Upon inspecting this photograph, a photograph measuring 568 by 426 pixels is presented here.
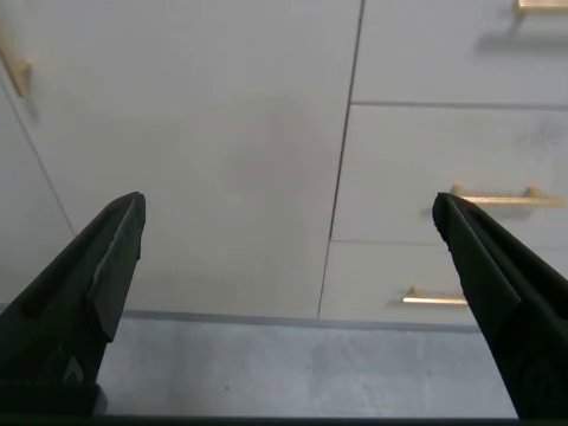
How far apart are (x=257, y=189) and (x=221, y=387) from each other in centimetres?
44.0

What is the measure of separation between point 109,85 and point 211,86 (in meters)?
0.106

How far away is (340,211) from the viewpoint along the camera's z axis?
0.502m

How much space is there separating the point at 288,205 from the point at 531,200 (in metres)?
0.290

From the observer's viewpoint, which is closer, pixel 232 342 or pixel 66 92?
pixel 66 92

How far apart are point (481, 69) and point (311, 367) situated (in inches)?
23.20

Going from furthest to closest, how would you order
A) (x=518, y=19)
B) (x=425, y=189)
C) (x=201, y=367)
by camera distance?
(x=201, y=367)
(x=425, y=189)
(x=518, y=19)

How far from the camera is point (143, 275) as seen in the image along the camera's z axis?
606 millimetres

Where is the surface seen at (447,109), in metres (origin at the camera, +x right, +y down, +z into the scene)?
(0.168, -0.107, 0.406)

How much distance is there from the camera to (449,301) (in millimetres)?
613

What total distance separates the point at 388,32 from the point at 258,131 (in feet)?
0.525

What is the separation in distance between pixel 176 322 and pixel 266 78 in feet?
1.943

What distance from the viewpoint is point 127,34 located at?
1.160 ft

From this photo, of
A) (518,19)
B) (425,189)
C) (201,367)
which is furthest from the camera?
(201,367)

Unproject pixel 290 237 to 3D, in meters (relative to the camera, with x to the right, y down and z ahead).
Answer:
(0.008, 0.034, 0.537)

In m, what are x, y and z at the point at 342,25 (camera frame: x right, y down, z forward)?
(0.052, -0.169, 0.349)

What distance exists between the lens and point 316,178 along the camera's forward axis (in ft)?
1.531

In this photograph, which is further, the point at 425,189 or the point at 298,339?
the point at 298,339

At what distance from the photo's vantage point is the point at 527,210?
1.642 feet

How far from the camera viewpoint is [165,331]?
782 millimetres

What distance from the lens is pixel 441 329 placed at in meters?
0.784

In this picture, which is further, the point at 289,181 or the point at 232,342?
the point at 232,342

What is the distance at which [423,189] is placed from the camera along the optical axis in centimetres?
47.7
